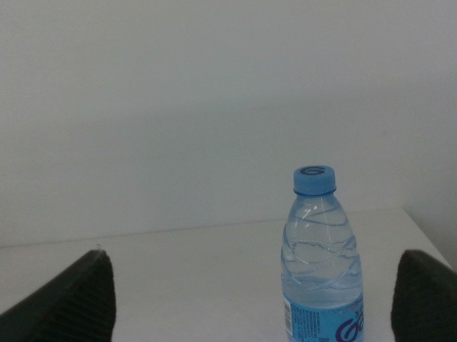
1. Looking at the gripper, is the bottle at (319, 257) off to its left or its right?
Right.
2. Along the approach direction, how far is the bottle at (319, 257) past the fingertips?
20.6 centimeters.
